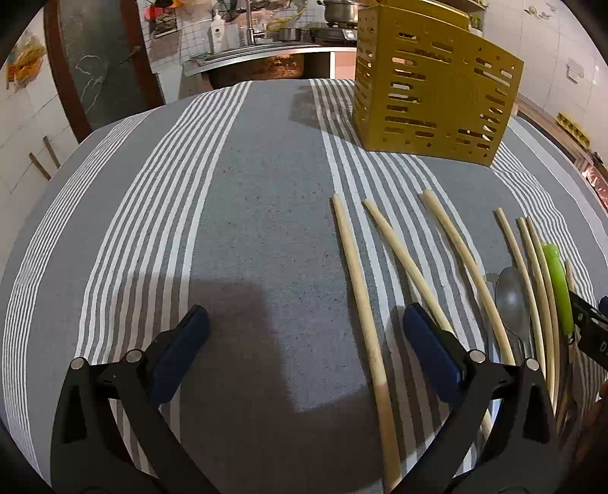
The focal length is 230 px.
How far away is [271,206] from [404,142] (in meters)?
0.132

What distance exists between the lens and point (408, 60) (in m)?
0.122

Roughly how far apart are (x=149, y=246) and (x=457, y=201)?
22.2 centimetres

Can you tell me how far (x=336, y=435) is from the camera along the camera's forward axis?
0.240 ft

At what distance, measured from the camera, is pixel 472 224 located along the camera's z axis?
0.136 m

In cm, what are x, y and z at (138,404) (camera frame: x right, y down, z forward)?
(-4.5, 4.5, 4.1)

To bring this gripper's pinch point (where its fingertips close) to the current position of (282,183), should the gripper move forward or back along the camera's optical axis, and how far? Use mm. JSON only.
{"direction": "forward", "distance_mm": 32}

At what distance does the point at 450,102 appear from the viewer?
14.3 cm

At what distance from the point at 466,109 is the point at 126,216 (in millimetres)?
302

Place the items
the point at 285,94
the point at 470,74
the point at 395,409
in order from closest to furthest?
the point at 395,409 < the point at 470,74 < the point at 285,94

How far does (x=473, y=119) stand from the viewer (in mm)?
150

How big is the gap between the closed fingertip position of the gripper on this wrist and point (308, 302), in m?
0.021

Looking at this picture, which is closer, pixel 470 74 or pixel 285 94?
pixel 470 74

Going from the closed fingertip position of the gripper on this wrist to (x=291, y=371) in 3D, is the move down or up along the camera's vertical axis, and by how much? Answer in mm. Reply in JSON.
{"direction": "down", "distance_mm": 22}

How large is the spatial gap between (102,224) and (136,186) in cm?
4.8

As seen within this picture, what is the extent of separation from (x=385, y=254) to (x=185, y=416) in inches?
5.29

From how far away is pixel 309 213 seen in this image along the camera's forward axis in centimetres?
14.5

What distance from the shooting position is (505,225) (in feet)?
0.423

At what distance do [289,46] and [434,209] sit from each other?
98.3 cm

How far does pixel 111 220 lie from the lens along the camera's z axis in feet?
0.481

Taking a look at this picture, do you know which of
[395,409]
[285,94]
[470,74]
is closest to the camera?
[395,409]

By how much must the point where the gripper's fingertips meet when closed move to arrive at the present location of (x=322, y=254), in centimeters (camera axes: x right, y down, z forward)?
(1.1, -2.8, -0.3)

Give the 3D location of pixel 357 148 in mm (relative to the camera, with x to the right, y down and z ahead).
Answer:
(48, -83, 193)

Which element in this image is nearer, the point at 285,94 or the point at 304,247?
the point at 304,247

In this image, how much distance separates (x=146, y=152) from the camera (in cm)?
20.6

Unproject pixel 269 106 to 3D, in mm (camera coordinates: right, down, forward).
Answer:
(-41, -164, 247)

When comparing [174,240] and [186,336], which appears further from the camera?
[174,240]
